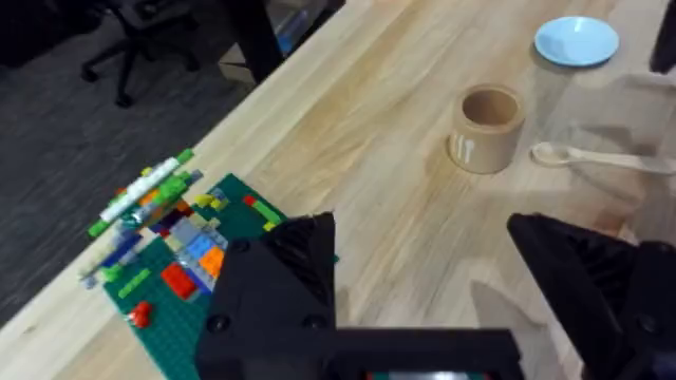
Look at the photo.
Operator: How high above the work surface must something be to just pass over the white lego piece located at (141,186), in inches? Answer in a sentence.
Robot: Its top is 4.1 inches up.
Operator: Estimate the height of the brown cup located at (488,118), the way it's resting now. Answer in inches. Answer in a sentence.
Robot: Its top is 2.3 inches up.
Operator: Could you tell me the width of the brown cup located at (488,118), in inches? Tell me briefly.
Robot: Around 2.1 inches across.
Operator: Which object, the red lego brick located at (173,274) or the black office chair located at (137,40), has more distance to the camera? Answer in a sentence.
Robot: The black office chair lies farther out.
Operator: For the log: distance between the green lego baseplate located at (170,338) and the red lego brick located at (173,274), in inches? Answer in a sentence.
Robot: I'd say 2.0 inches.
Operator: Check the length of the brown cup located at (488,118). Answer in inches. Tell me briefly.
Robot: Looks like 3.1 inches.
